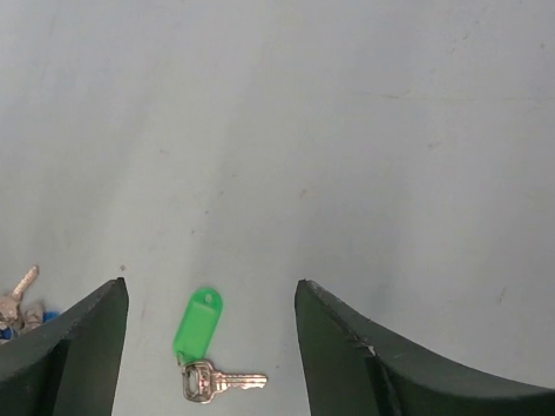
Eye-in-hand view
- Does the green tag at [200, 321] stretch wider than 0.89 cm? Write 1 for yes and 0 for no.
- 1
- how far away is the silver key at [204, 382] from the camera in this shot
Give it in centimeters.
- approximately 27.7 cm
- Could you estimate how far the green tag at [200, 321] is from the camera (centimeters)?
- approximately 28.7 cm
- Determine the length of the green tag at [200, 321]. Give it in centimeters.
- approximately 4.9 cm
